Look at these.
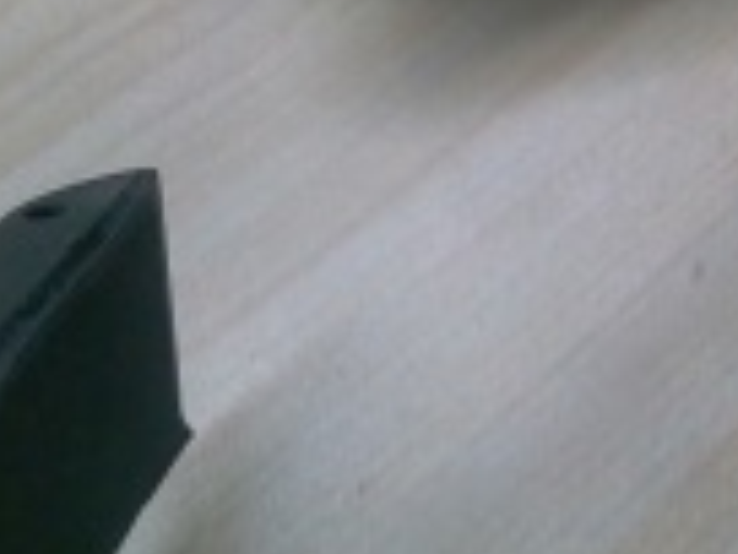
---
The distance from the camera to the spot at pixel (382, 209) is 13.9 centimeters.
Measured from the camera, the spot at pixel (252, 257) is 13.7 centimeters away.
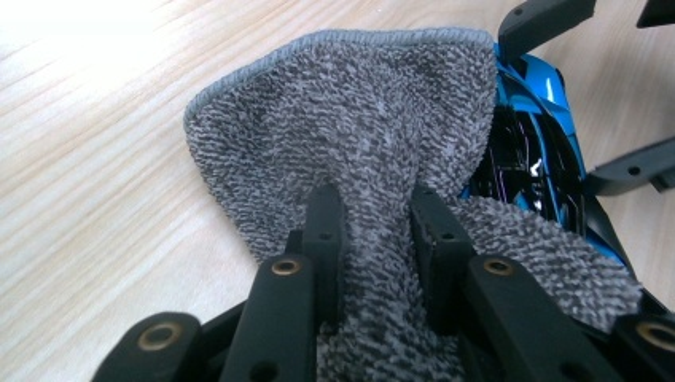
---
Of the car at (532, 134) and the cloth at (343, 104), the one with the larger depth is the car.
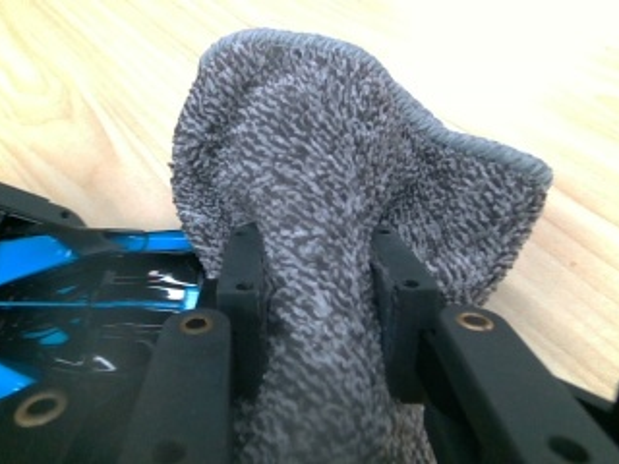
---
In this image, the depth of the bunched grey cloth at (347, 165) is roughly 9.5 centimeters.
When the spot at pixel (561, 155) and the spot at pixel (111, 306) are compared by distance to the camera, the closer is the spot at pixel (111, 306).
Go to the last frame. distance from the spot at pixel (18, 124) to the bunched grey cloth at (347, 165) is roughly 20.2 centimeters
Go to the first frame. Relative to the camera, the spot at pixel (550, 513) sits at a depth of 12.5 centimeters.
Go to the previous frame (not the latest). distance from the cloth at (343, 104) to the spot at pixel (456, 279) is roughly 5.1 centimeters
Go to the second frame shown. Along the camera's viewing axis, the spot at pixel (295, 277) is 6.5 centimeters out.
